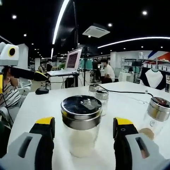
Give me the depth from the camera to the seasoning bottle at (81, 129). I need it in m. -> It's roughly 0.075 m from the lens.
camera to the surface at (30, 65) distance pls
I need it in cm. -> 393.7 cm.
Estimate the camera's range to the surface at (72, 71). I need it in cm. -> Looks like 72.1 cm.
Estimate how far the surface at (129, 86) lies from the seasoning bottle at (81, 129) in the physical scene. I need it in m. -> About 0.775 m.
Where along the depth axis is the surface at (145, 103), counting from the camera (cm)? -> 30.0 cm from the camera.
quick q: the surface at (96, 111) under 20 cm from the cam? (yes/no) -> yes
